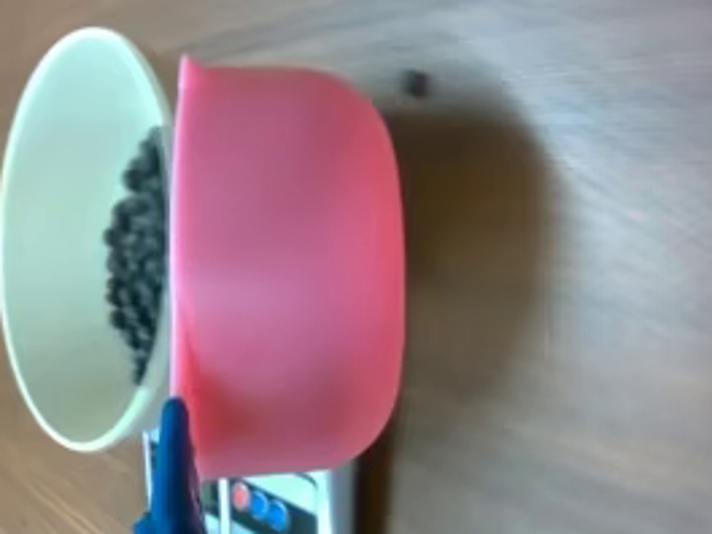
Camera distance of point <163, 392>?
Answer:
297 mm
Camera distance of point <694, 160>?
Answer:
268 mm
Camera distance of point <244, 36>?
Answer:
429 mm
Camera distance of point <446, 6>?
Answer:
335 mm
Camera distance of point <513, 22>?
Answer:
314 mm
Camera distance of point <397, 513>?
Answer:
348 mm
